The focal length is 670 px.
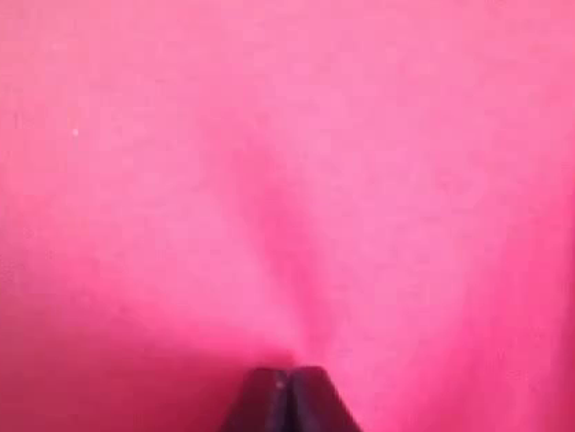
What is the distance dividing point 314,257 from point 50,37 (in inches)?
2.10

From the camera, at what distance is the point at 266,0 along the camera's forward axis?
10.5 centimetres

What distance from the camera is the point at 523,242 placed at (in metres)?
0.123

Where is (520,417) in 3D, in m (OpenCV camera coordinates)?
(0.045, 0.039, 0.130)

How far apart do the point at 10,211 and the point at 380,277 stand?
0.061m

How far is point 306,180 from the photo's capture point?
0.112 m

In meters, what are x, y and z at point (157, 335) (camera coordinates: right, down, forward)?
(-0.022, 0.020, 0.111)

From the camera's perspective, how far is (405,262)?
0.386ft

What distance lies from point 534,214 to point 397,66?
0.122 feet

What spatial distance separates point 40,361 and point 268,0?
0.220ft

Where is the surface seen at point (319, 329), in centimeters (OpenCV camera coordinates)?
(0.5, 2.0, 11.7)

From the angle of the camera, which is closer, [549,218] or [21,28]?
[21,28]

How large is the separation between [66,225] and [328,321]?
0.151 ft

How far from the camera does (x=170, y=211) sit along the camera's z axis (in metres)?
0.108

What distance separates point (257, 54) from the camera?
0.106 meters

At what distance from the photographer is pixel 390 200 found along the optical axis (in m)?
0.115

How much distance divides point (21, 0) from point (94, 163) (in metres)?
0.025

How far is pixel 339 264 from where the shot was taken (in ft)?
0.379

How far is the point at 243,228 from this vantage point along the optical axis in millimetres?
111

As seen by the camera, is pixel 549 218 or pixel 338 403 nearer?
pixel 338 403
